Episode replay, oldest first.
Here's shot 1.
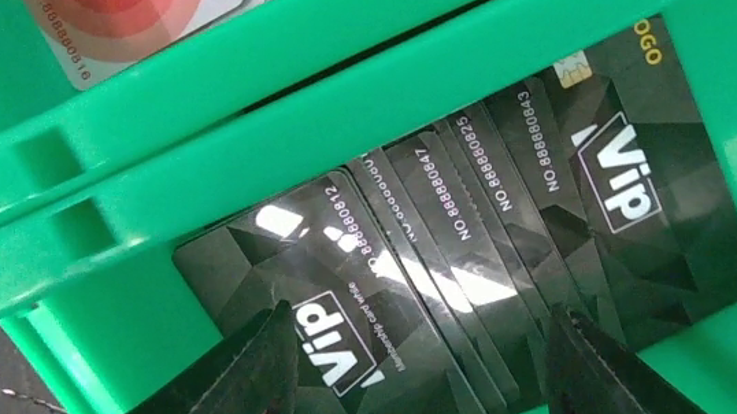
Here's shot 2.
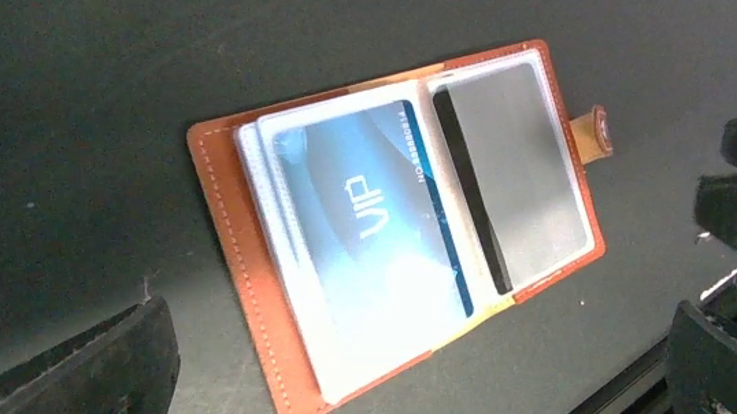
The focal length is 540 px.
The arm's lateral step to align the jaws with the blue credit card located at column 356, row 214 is 1 inch left.
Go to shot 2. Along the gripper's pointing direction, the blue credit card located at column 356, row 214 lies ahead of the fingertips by 3 inches.
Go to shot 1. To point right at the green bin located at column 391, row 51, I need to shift 0 inches left and 2 inches up.
